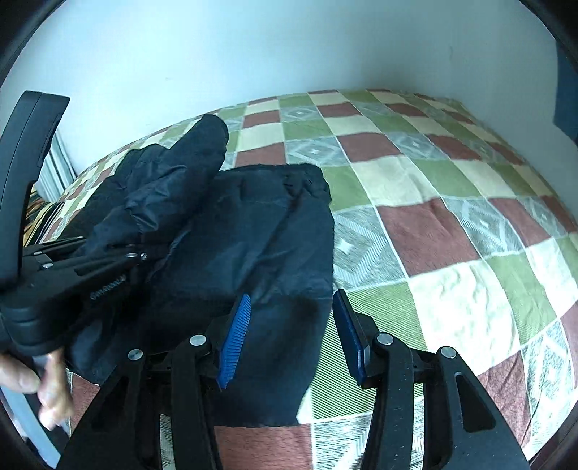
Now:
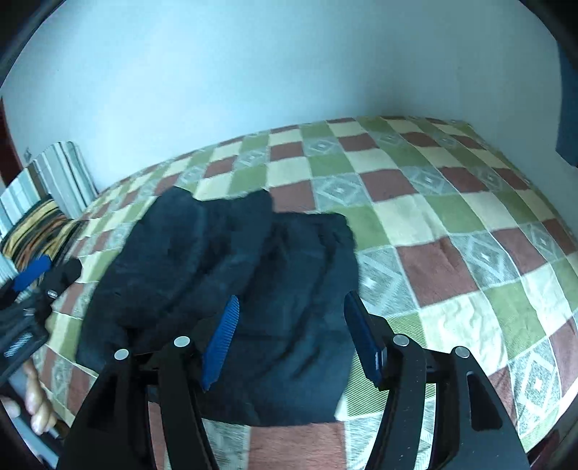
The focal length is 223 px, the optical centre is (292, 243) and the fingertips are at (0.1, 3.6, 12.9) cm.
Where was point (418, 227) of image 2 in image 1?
[404, 187]
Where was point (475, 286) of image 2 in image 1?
[476, 253]
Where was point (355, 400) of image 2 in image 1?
[324, 397]
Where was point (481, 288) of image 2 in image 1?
[482, 257]
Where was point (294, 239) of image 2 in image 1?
[252, 189]
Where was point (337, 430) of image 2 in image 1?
[300, 437]
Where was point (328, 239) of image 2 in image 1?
[295, 189]
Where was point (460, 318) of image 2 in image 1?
[460, 290]
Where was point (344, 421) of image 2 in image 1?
[309, 425]
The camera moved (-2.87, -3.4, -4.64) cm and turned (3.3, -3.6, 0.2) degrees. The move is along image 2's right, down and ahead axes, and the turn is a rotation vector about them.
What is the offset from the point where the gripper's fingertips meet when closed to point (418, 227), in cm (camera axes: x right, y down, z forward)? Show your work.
In image 1: (404, 187)
Lens distortion: too large to triangulate
Depth by eye ≈ 30.0 cm
Right of the camera ≈ 19.2 cm
Down from the camera ≈ -2.4 cm
Offset = (right, down, depth) - fingertips = (19.2, -2.4, 30.0) - (0.1, 3.6, 12.9) = (19.1, -6.0, 17.1) cm
Between the fingers? no
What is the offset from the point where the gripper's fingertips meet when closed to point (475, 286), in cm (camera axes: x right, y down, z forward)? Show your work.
In image 1: (476, 253)
Lens distortion: too large to triangulate
Depth by eye ≈ 21.0 cm
Right of the camera ≈ 23.6 cm
Down from the camera ≈ 5.5 cm
Offset = (right, down, depth) - fingertips = (23.6, 5.5, 21.0) - (0.1, 3.6, 12.9) = (23.5, 1.9, 8.1) cm
Between the fingers? no
